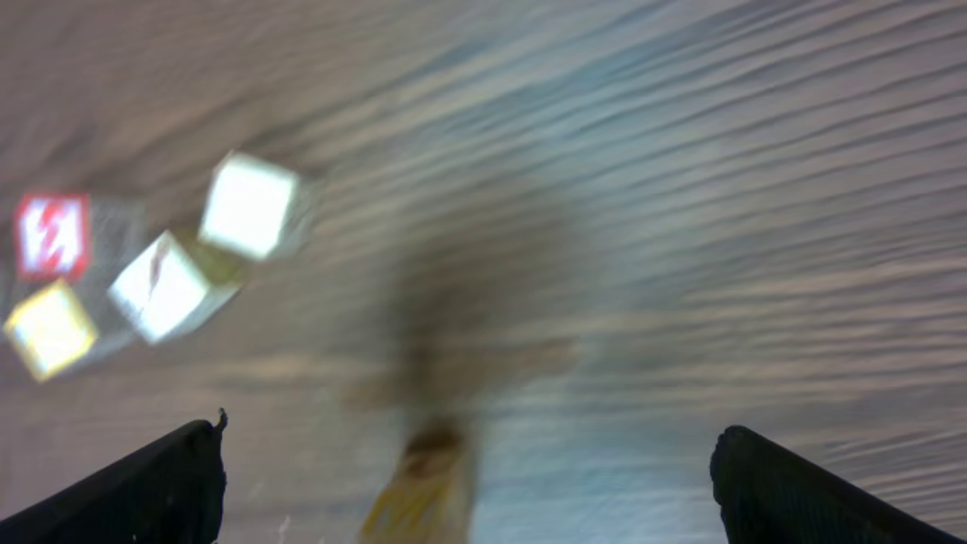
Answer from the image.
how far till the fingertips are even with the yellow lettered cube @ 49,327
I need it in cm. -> 10.3 cm from the fingertips.
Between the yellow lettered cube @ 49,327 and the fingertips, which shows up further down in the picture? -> In the picture, the fingertips appear further down.
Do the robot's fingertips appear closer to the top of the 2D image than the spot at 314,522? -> Yes.
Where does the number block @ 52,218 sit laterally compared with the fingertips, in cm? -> 17.5 cm left, roughly.
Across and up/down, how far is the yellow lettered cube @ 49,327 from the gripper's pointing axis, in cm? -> Move 18.2 cm left and 3.6 cm down.
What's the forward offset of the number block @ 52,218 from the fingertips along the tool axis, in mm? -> About 116 mm.
